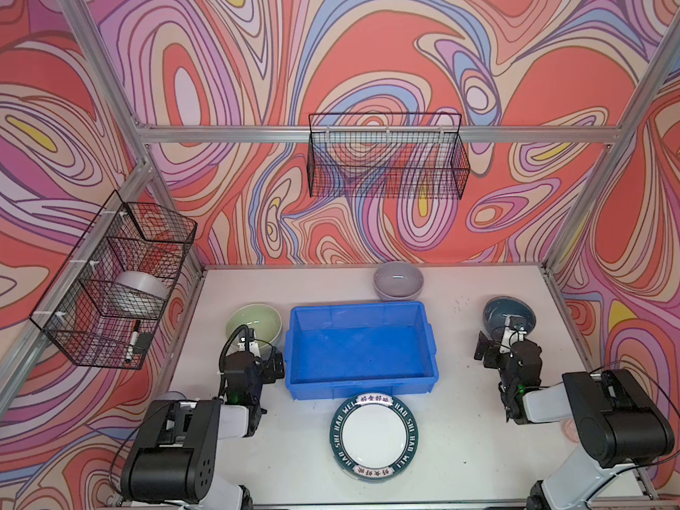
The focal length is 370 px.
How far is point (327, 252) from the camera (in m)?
1.25
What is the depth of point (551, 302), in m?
1.16
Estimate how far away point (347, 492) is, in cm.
79.8
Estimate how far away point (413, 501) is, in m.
0.80
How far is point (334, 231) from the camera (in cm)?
118.4
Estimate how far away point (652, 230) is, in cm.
84.4
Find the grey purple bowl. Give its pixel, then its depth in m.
(400, 280), 1.158 m
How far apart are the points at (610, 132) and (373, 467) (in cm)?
100.1
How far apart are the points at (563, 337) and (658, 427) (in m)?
0.63
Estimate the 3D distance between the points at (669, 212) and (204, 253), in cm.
126.5
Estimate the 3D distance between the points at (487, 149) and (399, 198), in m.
0.27
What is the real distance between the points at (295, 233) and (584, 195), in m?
0.87
